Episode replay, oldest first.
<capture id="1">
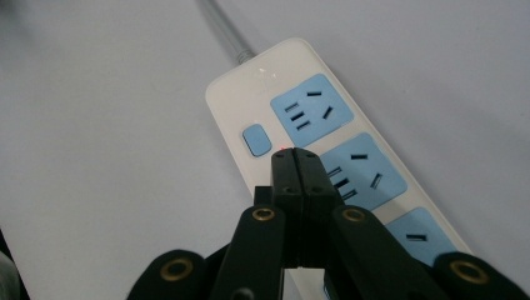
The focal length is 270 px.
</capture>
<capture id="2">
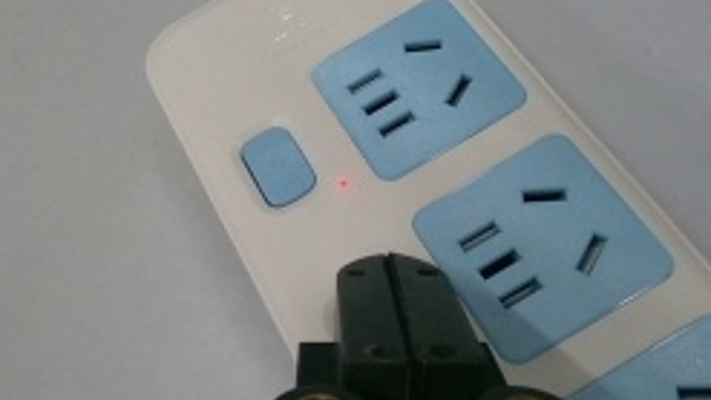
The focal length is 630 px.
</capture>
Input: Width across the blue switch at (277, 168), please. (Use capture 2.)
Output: 0.01 meters
